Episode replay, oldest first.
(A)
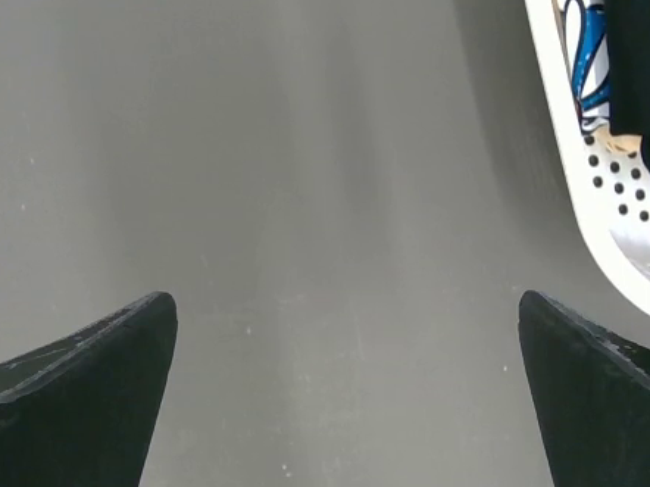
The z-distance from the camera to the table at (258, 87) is 327 millimeters.
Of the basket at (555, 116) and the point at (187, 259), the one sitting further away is the point at (187, 259).
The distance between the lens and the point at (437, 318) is 328 millimeters.
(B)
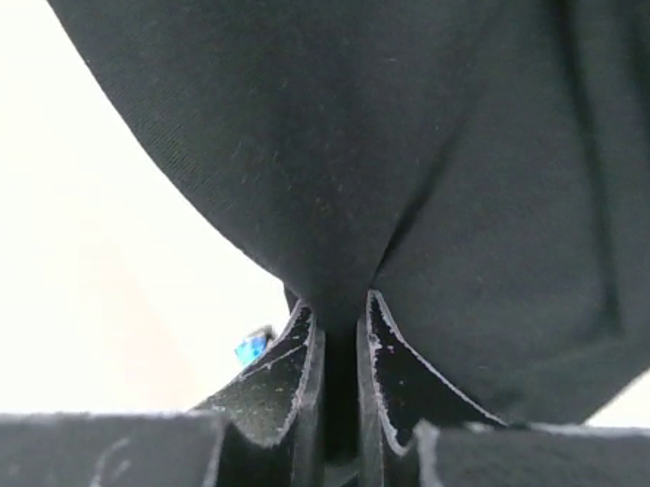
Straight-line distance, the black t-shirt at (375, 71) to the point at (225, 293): 153 millimeters.
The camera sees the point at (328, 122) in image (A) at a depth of 325 millimeters.
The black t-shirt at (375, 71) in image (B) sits 177 millimeters from the camera.
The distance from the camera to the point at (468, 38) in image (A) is 312 millimeters.
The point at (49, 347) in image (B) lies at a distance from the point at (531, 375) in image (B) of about 240 millimeters.
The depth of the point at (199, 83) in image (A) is 330 millimeters.
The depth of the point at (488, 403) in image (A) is 329 millimeters.
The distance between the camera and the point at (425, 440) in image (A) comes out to 335 millimeters.
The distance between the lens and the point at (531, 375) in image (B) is 220 millimeters.
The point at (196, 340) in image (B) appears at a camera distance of 298 millimeters.
